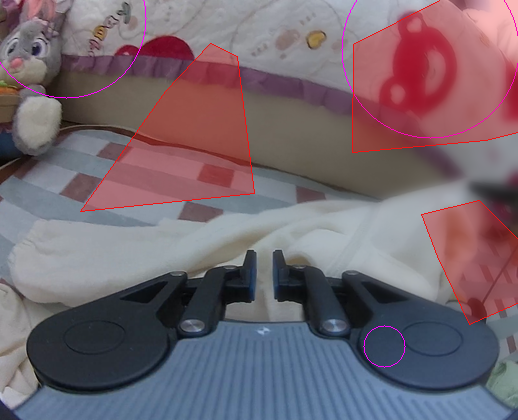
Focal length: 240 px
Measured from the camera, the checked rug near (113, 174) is forty-two centimetres away.
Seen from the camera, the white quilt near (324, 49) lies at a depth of thirty-seven centimetres.
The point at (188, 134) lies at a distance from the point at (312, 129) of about twenty-seven centimetres.
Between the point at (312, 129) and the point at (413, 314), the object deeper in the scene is the point at (312, 129).
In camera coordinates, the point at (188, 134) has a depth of fifty centimetres.
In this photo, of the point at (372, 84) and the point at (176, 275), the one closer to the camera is the point at (176, 275).
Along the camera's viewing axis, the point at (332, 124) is forty-six centimetres out.
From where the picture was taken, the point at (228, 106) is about forty-six centimetres away.
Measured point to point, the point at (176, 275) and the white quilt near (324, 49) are forty-four centimetres apart.
